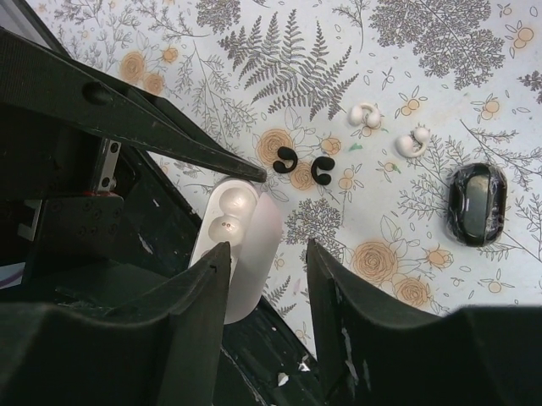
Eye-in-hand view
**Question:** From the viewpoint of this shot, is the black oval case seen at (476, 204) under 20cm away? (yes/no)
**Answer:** No.

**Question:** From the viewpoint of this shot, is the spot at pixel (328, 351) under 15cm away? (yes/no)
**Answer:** Yes.

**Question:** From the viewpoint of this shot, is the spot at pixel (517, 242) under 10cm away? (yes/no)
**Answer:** No.

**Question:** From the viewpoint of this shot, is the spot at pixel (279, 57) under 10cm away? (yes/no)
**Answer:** No.

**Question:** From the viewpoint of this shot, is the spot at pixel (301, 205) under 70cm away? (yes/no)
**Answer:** Yes.

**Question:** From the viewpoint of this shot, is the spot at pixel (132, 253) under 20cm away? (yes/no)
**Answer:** No.

